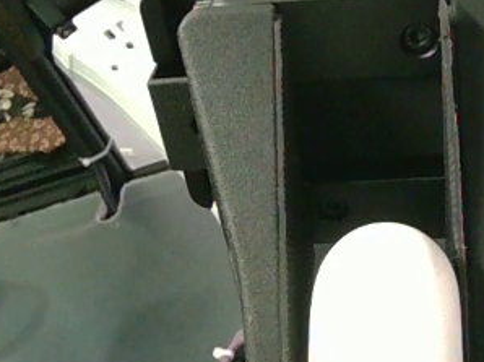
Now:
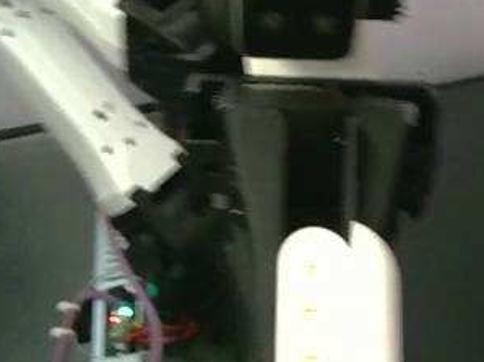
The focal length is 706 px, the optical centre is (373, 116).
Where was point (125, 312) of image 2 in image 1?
hidden
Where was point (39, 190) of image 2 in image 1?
[195, 223]
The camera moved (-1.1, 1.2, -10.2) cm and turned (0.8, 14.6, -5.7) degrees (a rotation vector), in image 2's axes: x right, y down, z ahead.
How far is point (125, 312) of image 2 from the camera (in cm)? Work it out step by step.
Same point in image 1: hidden, so can't triangulate
Estimated depth ≈ 62.0 cm
